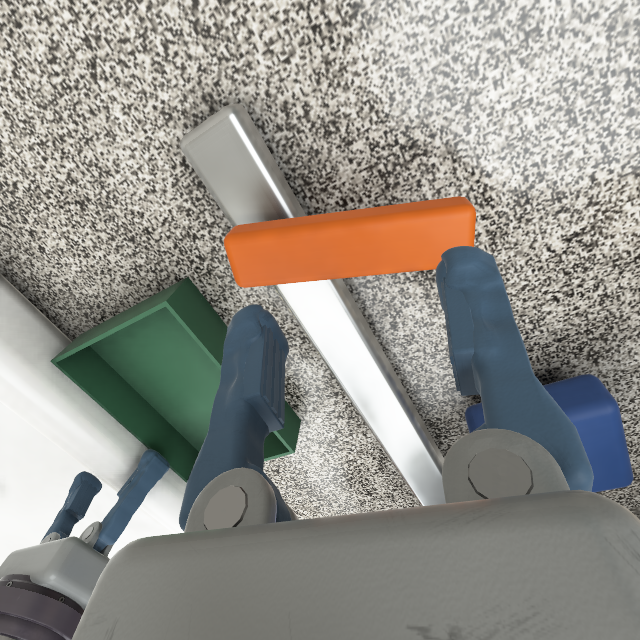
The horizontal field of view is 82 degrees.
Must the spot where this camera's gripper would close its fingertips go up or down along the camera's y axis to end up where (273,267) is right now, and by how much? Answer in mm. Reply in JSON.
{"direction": "up", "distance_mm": 22}

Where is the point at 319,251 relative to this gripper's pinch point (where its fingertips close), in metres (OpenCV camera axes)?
(-0.012, -0.028, 0.054)

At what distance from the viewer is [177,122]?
0.689 feet

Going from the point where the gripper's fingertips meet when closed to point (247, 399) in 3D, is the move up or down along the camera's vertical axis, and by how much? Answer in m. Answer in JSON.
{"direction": "down", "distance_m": 0.025}

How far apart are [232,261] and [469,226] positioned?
0.113 metres

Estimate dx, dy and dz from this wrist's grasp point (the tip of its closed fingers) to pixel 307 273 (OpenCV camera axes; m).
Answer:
(-0.018, -0.019, 0.061)

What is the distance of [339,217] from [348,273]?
27mm

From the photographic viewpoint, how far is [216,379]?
311mm

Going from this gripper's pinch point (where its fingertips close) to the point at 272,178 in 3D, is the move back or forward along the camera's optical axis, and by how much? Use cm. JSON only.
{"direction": "forward", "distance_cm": 7.9}

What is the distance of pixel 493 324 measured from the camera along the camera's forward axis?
8.6 centimetres

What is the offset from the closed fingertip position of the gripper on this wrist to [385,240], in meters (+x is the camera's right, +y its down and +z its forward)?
(0.019, -0.032, 0.048)

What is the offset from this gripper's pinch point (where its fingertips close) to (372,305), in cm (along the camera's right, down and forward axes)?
(2.5, -0.6, 13.9)

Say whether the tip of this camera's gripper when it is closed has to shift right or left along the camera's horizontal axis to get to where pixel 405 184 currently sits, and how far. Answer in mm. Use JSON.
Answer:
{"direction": "right", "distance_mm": 38}

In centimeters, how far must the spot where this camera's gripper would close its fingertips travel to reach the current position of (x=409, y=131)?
13.0

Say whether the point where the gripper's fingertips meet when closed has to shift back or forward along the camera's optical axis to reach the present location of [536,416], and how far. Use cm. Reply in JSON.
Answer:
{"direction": "back", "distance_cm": 5.7}

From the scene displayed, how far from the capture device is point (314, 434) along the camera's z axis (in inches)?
13.45

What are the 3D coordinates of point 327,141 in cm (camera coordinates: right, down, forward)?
(0.4, -10.0, 20.7)

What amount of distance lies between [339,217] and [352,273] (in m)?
0.027

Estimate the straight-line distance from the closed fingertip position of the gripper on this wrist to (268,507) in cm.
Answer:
7.0

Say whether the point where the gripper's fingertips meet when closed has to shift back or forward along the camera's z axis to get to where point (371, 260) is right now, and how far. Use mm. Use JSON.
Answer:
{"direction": "forward", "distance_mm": 54}
